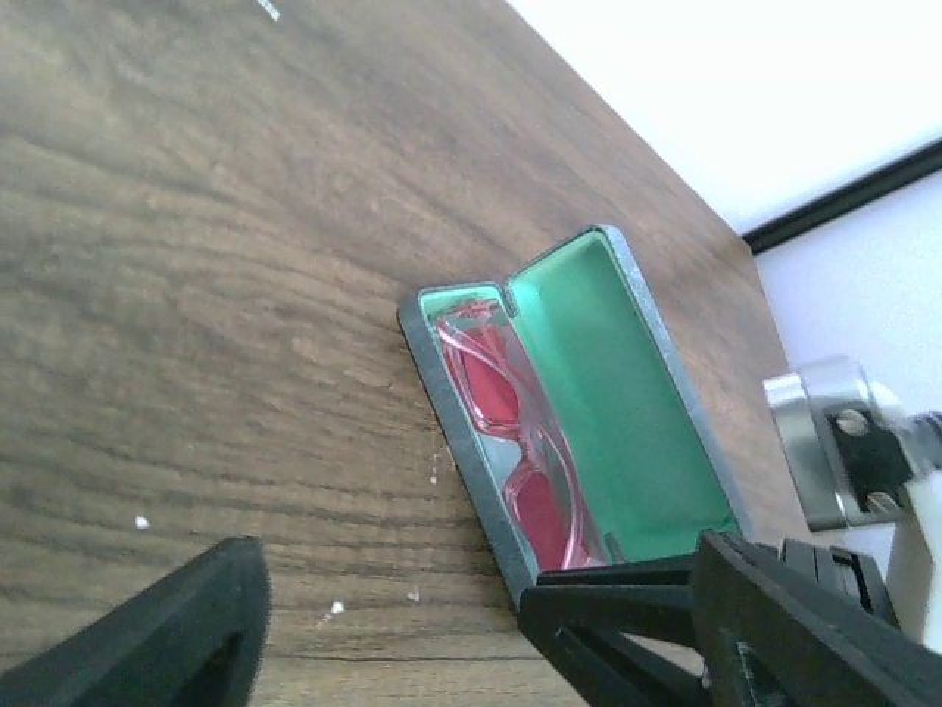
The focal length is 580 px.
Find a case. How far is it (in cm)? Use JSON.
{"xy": [561, 391], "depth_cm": 29.4}
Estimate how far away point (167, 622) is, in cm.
6.6
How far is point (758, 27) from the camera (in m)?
0.579
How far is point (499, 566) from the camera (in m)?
0.248
